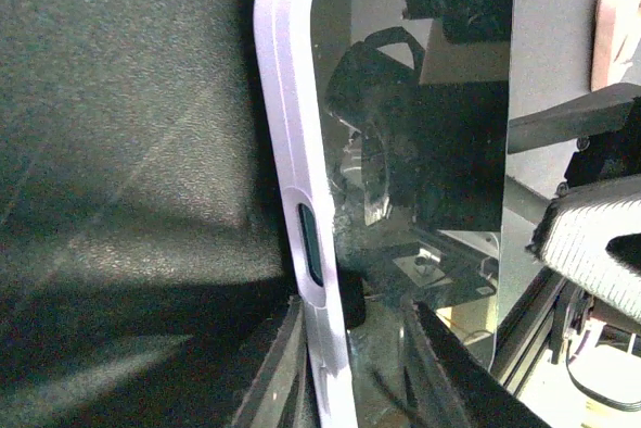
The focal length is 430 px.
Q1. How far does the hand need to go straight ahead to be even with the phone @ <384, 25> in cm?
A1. 1.1

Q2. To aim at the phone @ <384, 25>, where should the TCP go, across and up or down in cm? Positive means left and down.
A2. [-0.6, -6.2]

